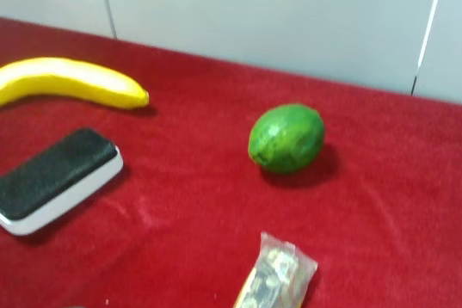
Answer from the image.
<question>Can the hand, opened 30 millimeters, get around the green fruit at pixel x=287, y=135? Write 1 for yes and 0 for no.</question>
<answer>0</answer>
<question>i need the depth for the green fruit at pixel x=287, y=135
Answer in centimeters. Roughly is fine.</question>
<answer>approximately 51 centimeters</answer>
